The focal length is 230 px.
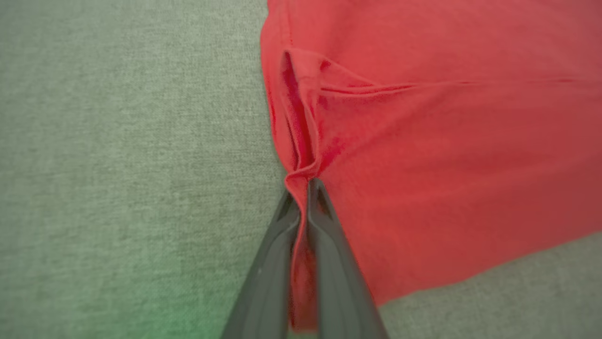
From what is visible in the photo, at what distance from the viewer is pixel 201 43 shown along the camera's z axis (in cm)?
11.7

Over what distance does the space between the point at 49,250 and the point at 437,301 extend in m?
0.15

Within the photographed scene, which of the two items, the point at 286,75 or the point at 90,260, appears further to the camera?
the point at 286,75

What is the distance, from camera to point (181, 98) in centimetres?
10.3

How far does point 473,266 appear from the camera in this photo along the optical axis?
0.10m

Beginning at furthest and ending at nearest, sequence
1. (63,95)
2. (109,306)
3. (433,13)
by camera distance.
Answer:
(433,13) > (63,95) > (109,306)

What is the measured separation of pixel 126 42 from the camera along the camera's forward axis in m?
0.11

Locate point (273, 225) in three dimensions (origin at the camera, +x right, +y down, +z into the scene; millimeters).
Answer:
(-9, 15, 79)

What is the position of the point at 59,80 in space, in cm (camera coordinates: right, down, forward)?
(-11.4, -4.8, 10.1)

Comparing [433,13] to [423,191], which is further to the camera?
[433,13]

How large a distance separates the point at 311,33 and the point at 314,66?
0.03m

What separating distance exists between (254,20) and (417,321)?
16.9 cm

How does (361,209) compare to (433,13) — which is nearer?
(361,209)

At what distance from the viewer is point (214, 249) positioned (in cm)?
8.4

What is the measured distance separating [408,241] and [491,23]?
17.1 centimetres

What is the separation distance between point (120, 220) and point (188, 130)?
4.4 centimetres

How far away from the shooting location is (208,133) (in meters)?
0.10

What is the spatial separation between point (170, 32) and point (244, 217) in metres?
0.11

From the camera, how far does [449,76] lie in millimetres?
130

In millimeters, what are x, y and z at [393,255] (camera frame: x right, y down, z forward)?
(38, 30, 93)

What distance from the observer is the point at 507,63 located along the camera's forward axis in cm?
14.1

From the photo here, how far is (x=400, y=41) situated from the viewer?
137mm

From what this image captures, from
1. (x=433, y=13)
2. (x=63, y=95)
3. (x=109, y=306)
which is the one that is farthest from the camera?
(x=433, y=13)
